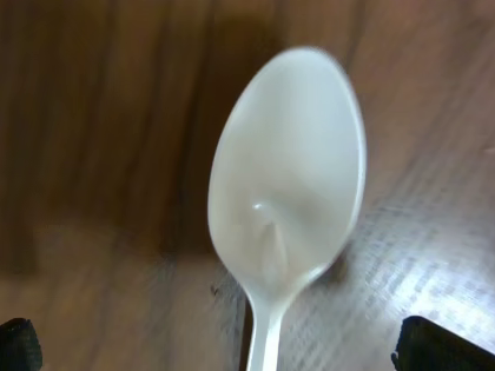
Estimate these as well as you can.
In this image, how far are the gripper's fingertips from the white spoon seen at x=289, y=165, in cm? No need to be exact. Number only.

5

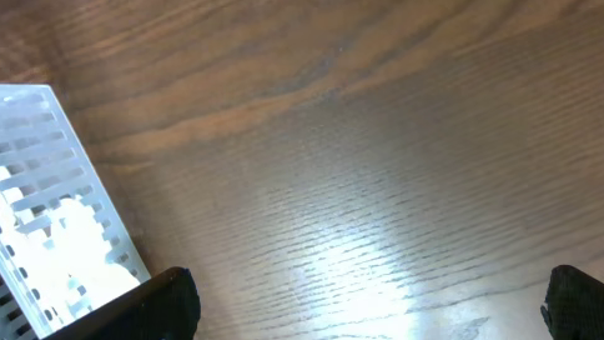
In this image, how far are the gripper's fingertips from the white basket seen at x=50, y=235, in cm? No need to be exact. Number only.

24

